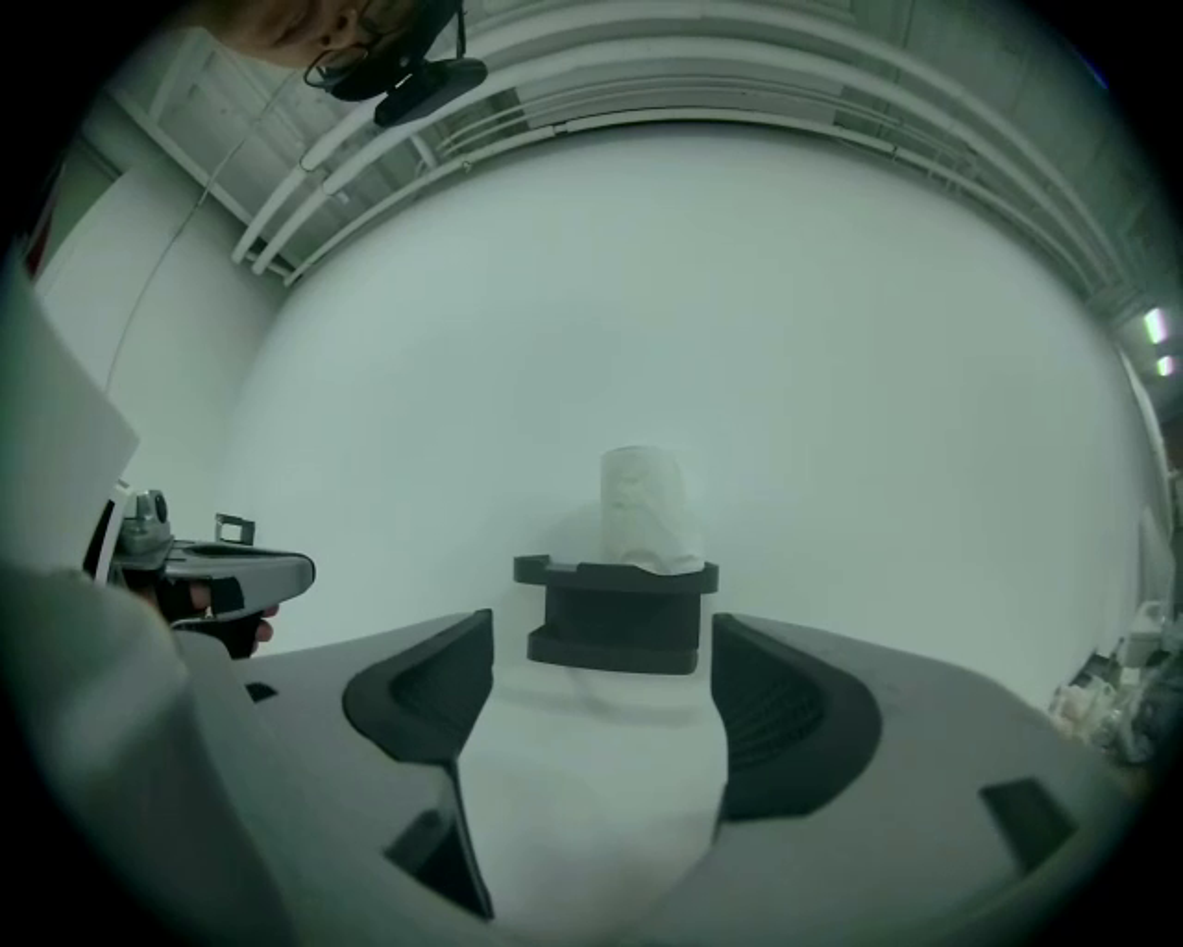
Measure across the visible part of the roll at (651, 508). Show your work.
Real size ≈ 10.3 cm
Endpoints: (651, 446), (651, 572)
Apparent size = 572 - 446 = 126 px
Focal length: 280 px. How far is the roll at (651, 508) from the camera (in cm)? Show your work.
Depth = focal length × real size / apparent size = 280 × 10.3 / 126 = 22.9 cm
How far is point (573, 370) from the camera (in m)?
0.394
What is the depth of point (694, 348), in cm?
36.6
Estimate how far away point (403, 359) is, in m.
0.501
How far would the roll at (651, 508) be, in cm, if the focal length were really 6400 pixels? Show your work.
Depth = focal length × real size / apparent size = 6400 × 10.3 / 126 = 523.2 cm
